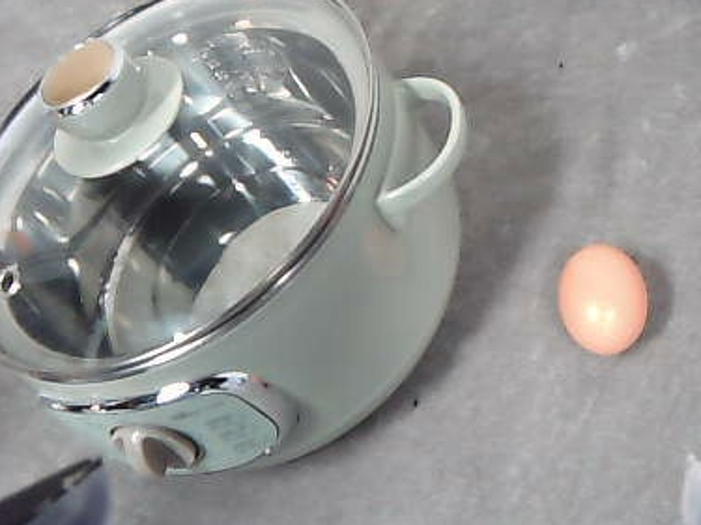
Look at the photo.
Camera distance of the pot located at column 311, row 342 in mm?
Estimated at 377mm.
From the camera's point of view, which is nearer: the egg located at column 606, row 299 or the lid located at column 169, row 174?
It looks like the egg is nearer.
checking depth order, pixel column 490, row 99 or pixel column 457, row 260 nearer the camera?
Pixel column 457, row 260, I think.
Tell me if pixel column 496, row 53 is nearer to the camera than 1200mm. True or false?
True
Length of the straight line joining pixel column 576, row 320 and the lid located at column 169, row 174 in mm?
Somewhere around 257mm.
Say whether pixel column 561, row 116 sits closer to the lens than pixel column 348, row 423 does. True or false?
False
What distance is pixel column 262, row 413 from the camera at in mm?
Roughly 382mm from the viewpoint.
